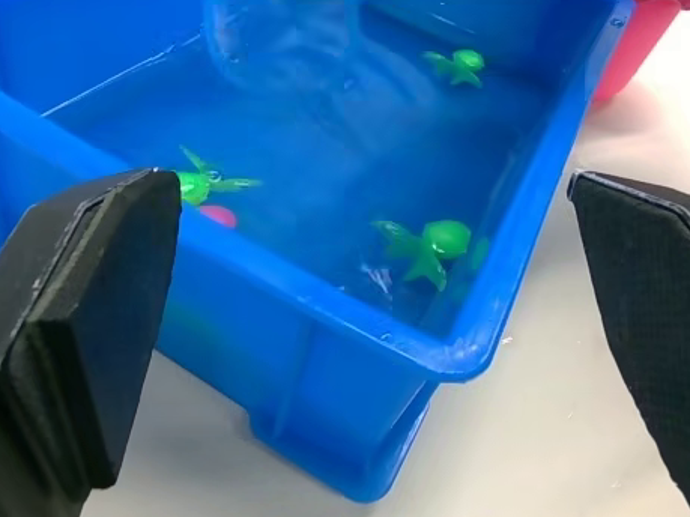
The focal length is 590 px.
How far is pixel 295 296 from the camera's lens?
0.133m

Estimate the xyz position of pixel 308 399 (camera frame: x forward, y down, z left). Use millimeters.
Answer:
(176, 41, 11)

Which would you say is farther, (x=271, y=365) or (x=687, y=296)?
(x=271, y=365)

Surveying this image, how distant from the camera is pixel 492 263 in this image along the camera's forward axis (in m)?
0.160

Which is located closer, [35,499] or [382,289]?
[35,499]

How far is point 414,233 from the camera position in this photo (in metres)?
0.247

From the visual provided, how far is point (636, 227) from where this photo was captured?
0.260 ft

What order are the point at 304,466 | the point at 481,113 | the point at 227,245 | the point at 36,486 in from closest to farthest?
1. the point at 36,486
2. the point at 227,245
3. the point at 304,466
4. the point at 481,113

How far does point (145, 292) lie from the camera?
0.080 m

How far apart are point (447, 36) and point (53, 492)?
365mm

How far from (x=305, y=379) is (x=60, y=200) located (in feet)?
0.350

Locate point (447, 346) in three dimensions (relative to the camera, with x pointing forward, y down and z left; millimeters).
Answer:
(135, 20, -23)

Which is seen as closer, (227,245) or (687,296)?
(687,296)

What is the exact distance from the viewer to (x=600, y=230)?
9.0 cm

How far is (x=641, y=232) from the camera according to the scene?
0.078 metres

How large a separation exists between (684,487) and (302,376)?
109 mm

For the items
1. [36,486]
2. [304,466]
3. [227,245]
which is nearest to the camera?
[36,486]

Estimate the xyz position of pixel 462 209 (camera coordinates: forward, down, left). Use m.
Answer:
(0.266, -0.022, -0.052)

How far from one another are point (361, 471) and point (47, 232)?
0.479 feet

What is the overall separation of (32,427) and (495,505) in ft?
0.570

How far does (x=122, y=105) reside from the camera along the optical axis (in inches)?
10.06

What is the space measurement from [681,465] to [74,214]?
80mm

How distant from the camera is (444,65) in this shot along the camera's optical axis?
0.356m
